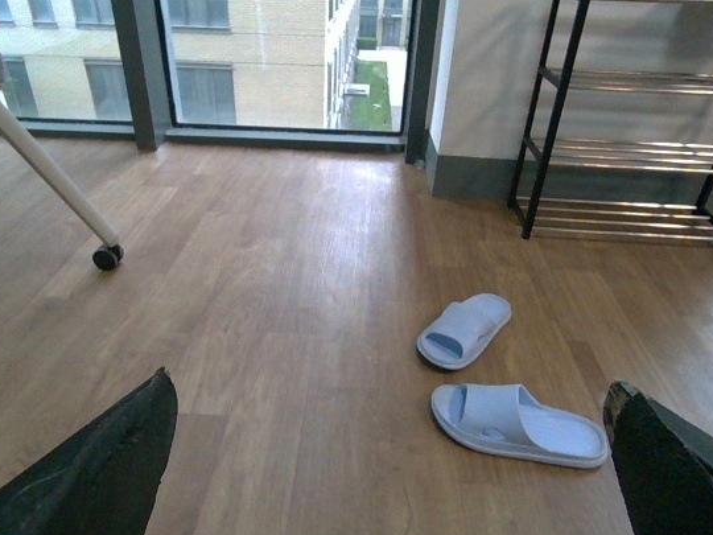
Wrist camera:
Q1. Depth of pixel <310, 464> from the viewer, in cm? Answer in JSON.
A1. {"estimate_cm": 67.3}

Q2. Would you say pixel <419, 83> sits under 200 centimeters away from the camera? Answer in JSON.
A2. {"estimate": true}

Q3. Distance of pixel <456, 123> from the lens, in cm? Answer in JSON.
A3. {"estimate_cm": 136.8}

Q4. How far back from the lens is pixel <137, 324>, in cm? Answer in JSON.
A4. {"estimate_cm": 92.4}

